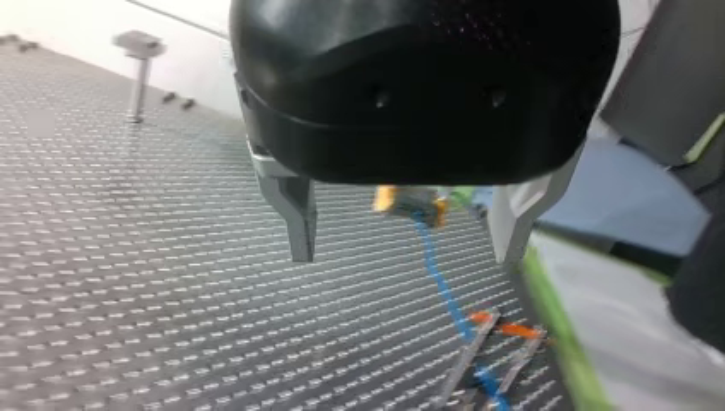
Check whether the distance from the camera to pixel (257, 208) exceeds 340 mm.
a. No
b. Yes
b
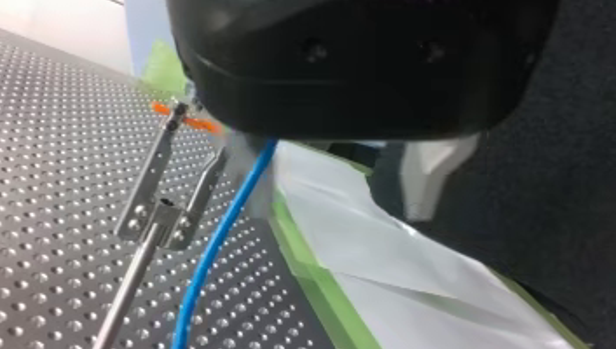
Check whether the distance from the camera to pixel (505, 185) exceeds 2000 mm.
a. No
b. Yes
a
